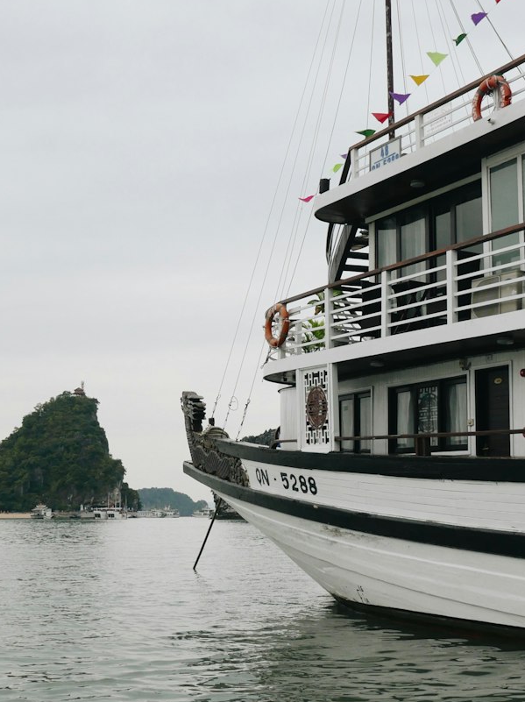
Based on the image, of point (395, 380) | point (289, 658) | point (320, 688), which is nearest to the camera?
point (320, 688)

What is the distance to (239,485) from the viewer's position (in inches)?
586

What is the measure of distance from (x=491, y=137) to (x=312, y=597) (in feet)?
36.0

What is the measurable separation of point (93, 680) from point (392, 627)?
3.89m

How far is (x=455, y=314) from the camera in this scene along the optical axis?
36.1ft

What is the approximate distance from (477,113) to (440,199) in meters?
1.48

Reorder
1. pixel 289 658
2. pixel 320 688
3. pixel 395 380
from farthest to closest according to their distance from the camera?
1. pixel 395 380
2. pixel 289 658
3. pixel 320 688

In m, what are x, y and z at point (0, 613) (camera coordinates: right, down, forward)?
(-4.67, 4.67, 17.94)

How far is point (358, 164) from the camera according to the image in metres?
13.9

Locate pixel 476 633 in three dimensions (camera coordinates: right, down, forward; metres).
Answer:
(2.27, 2.99, 10.74)

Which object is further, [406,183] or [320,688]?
[406,183]

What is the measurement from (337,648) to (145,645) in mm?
2844

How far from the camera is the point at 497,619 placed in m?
10.2

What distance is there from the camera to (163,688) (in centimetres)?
985

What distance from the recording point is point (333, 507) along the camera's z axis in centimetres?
1215

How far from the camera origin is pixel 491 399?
11798mm

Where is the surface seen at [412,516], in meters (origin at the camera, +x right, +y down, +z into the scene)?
(1.64, 1.80, 10.95)

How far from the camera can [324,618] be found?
14.6 metres

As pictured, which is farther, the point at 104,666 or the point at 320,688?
the point at 104,666

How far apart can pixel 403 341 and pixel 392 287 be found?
5.29 ft

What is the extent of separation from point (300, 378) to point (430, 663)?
4.76 metres

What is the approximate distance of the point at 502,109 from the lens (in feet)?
35.9

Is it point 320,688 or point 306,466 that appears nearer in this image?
point 320,688
